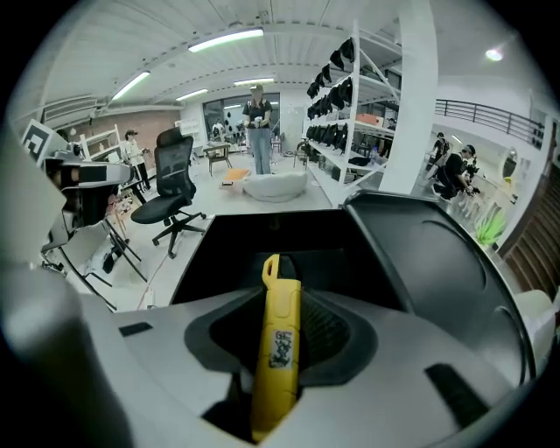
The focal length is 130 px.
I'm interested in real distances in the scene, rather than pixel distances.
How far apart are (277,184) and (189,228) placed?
115.3 cm

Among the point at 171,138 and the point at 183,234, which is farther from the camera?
the point at 183,234

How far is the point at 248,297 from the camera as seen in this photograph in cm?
8.5

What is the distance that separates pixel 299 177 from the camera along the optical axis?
1679mm

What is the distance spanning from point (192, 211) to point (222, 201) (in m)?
0.49

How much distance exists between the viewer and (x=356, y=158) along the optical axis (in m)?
1.24

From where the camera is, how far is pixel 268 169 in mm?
2266

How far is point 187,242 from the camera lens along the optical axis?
1.28m

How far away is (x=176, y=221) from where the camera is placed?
3.867 feet

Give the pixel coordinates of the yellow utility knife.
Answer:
[281,292]

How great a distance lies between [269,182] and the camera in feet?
5.25

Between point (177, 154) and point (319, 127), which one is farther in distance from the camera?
point (319, 127)

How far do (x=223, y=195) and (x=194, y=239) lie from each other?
1.02m

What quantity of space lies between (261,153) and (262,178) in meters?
0.79

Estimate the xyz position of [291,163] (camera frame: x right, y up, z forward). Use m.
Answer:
(0.273, 1.803, 3.726)

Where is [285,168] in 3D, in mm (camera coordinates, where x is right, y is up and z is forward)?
(79, 1439, 3289)

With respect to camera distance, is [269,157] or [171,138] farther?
[269,157]

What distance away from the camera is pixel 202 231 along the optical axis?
130.1 centimetres
